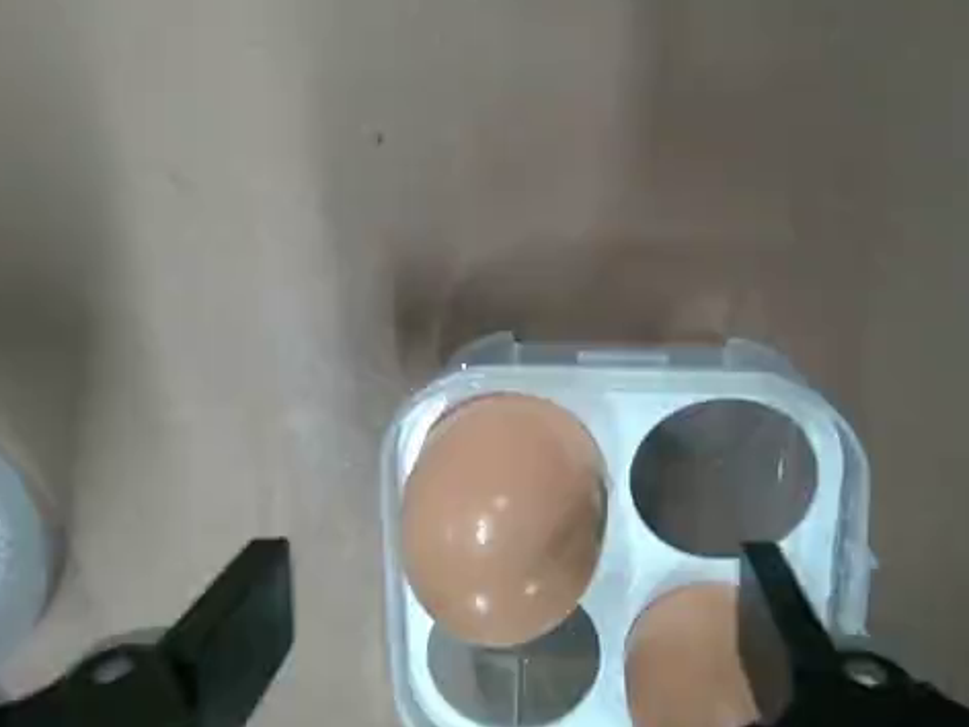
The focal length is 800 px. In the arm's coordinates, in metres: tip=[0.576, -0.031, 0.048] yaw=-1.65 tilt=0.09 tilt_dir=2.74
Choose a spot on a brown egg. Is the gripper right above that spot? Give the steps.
Brown egg: at (506, 504)
Where the gripper would land: (519, 559)
Error right in the image ≈ -0.001 m
Error up in the image ≈ 0.015 m
Image right, in the arm's axes = (cos(yaw), sin(yaw)) = (cos(-1.65), sin(-1.65)) = (-0.079, -0.997)
Image up, in the arm's axes = (-sin(yaw), cos(yaw)) = (0.997, -0.079)
Move = error right × image right + error up × image up = -0.001 × (-0.079, -0.997) + 0.015 × (0.997, -0.079) = (0.015, 0.000) m
Target = tip + move = (0.576, -0.031) + (0.015, 0.000) = (0.591, -0.031) m
Length of the move = √(0.015² + 0.000²) = 0.015 m
Lined up (within 0.02 m)? 0.015 < 0.02, so yes
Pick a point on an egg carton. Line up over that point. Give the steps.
Egg carton: at (528, 711)
Where the gripper would land: (519, 559)
Error right in the image ≈ -0.001 m
Error up in the image ≈ -0.053 m
Image right, in the arm's axes = (cos(yaw), sin(yaw)) = (cos(-1.65), sin(-1.65)) = (-0.079, -0.997)
Image up, in the arm's axes = (-sin(yaw), cos(yaw)) = (0.997, -0.079)
Move = error right × image right + error up × image up = -0.001 × (-0.079, -0.997) + (-0.053) × (0.997, -0.079) = (-0.053, 0.005) m
Target = tip + move = (0.576, -0.031) + (-0.053, 0.005) = (0.523, -0.026) m
Length of the move = √((-0.053)² + 0.005²) = 0.053 m
Lined up before the move (within 0.02 m)? 0.053 ≥ 0.02, so no
